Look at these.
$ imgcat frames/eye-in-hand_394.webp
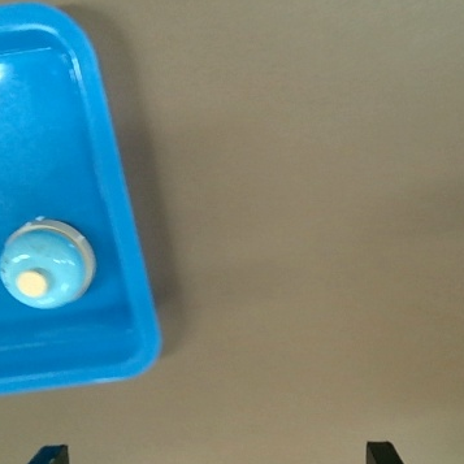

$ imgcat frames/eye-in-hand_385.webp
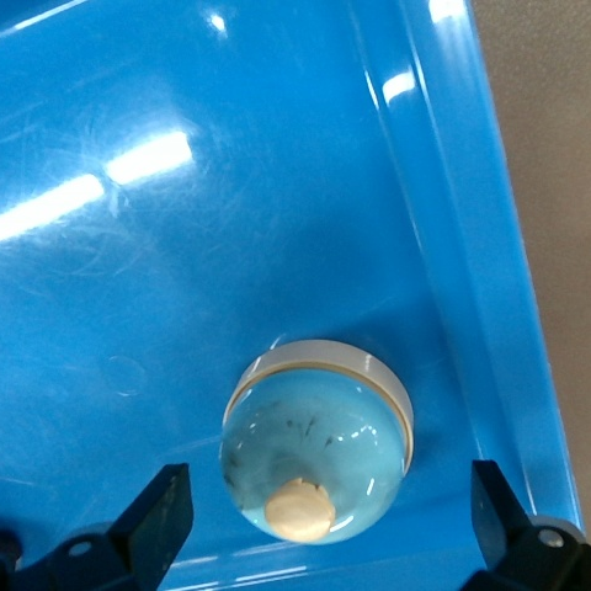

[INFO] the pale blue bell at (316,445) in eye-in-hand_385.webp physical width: 60 millimetres
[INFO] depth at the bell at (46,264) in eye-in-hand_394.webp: 343 millimetres
